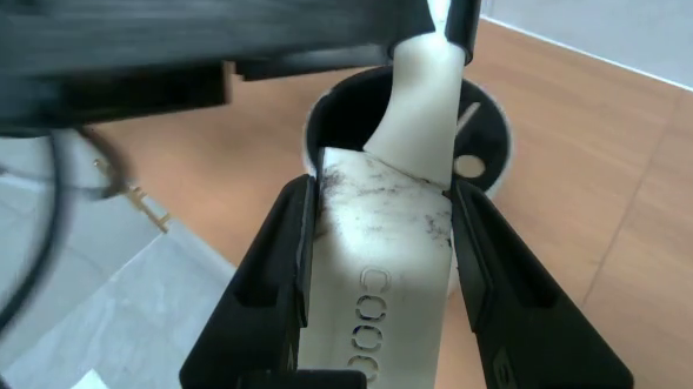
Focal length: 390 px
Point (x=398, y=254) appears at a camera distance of 115 millimeters.
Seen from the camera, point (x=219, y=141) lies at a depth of 580 millimeters.
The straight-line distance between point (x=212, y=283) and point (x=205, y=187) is 936 millimeters.
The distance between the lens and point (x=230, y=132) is 590 millimeters.
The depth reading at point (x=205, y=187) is 531 millimeters.
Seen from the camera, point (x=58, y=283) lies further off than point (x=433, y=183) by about 1053 millimeters.
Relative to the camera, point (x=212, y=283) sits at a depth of 1362 millimeters.
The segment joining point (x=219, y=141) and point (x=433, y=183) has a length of 516 millimeters.
